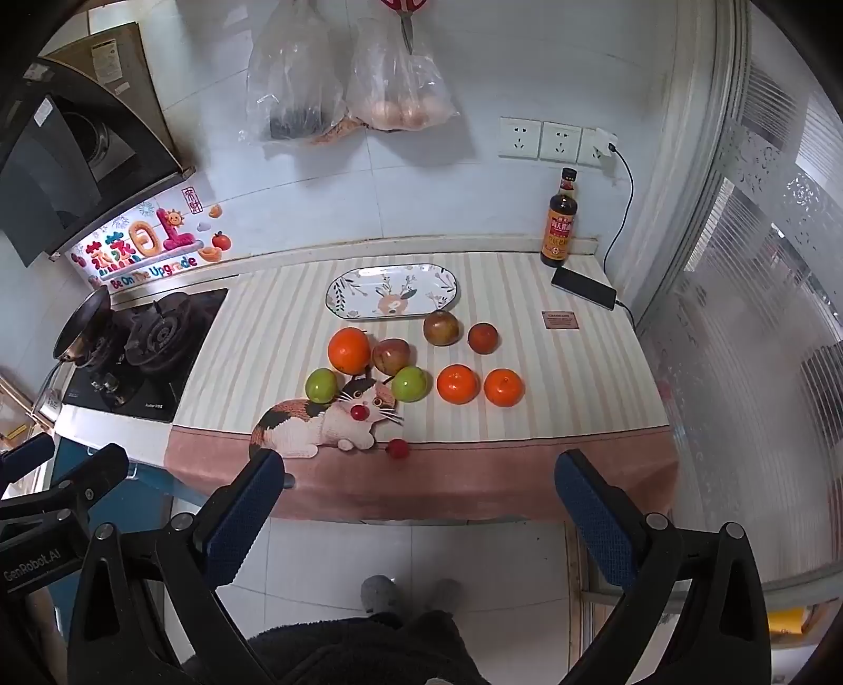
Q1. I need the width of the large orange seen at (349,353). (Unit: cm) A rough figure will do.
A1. 7 cm

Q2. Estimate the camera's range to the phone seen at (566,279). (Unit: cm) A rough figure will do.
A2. 69 cm

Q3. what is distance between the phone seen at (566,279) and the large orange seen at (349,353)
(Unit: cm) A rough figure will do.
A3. 51 cm

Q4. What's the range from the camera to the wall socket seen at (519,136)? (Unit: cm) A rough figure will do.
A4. 52 cm

